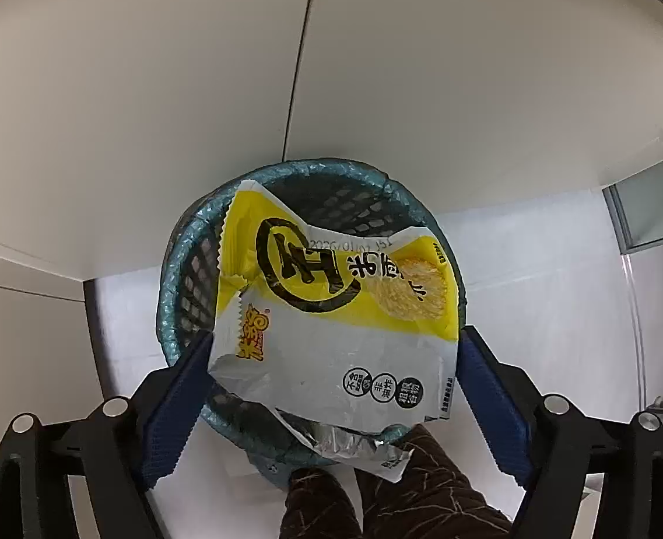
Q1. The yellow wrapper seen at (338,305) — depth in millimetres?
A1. 120

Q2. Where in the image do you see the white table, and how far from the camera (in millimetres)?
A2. White table not found.

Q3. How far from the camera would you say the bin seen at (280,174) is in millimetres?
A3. 313

